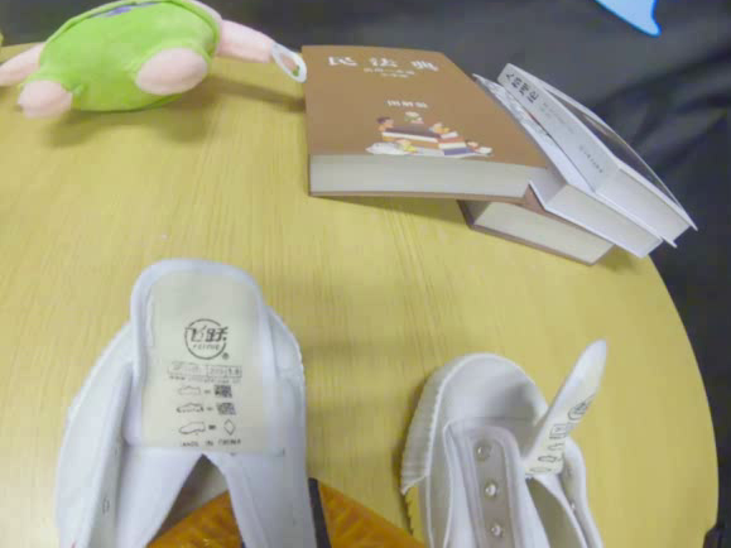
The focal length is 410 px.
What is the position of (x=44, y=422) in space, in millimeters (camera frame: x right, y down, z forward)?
(-141, 72, 132)

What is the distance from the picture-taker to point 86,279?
0.592ft

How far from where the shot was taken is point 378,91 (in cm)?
32.9

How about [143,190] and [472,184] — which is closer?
[143,190]

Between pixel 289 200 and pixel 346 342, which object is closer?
pixel 346 342

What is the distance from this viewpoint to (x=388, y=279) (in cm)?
25.9

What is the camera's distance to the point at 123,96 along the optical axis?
0.224 m

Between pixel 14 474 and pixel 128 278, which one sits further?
pixel 128 278

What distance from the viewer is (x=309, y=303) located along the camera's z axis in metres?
0.226

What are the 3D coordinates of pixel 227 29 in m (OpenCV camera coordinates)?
(-0.094, -0.231, 0.263)

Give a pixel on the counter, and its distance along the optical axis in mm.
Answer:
(18,278), 163 mm

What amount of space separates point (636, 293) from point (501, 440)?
1.262 ft

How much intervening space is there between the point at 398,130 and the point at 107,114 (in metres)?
0.222

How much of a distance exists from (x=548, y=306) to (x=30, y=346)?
351 mm

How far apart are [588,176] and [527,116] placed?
0.413ft

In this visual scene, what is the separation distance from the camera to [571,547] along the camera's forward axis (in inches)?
4.65

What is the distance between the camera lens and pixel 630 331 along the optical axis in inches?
14.11

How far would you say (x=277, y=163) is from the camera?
286 mm
